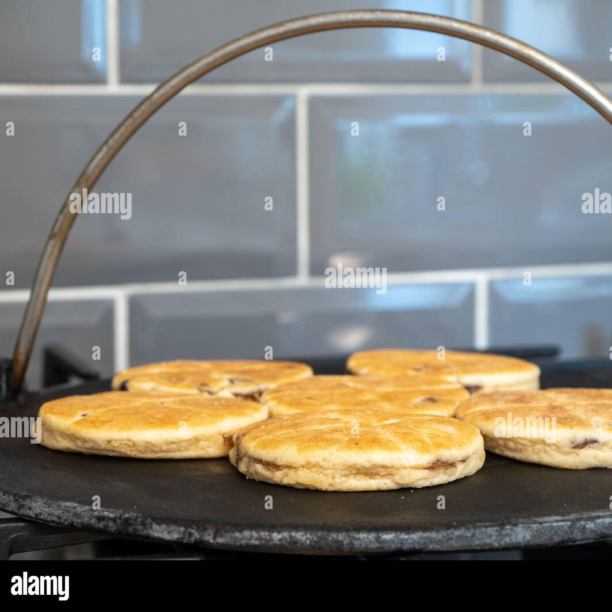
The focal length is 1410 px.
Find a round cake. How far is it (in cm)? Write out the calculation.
Location: (358, 450)
Opposite edges: (231, 450), (482, 450)
Size in the image = 482 - 231 = 251 px
True size ~ 7.5 cm
Distance = focal length * true size / size in the image = 1410 * 7.5 / 251 = 42.1 cm
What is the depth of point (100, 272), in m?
0.615
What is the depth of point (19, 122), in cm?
60.0
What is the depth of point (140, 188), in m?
0.618
